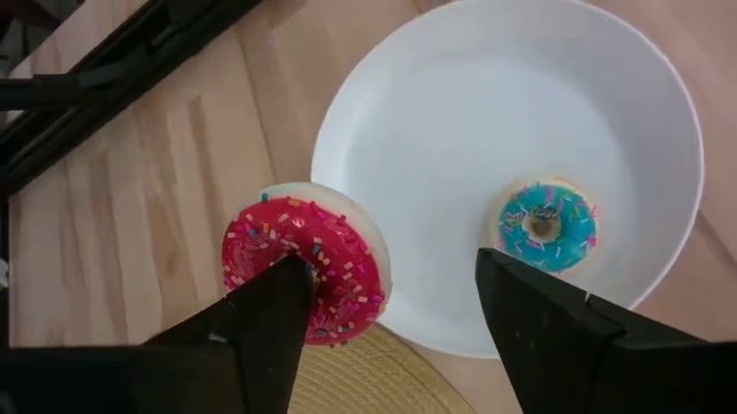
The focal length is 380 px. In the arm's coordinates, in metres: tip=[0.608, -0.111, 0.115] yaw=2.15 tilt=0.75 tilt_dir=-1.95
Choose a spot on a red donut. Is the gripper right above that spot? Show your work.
Red donut: at (344, 267)
Spot straight below the gripper: (402, 268)
Error right in the picture: about -0.006 m
Error up in the picture: about -0.001 m
Picture right, in the arm's axes = (cos(yaw), sin(yaw)) = (cos(2.15), sin(2.15)) = (-0.547, 0.837)
Picture up, in the arm's axes = (-sin(yaw), cos(yaw)) = (-0.837, -0.547)
Move = error right * picture right + error up * picture up = -0.006 * (-0.547, 0.837) + (-0.001) * (-0.837, -0.547) = (0.004, -0.004) m
Target = tip + move = (0.608, -0.111) + (0.004, -0.004) = (0.612, -0.115) m
Distance to move = sqrt(0.004^2 + (-0.004)^2) = 0.006 m
Lined up (within 0.02 m)? 0.006 < 0.02, so yes
